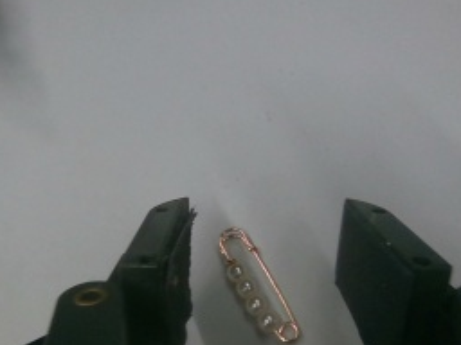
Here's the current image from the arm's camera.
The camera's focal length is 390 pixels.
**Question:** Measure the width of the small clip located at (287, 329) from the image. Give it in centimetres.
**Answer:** Best guess: 1.1 centimetres.

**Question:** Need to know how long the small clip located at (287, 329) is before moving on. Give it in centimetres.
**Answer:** Best guess, 3.8 centimetres.

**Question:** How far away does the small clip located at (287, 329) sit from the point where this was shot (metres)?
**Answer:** Roughly 0.109 metres from the viewpoint.

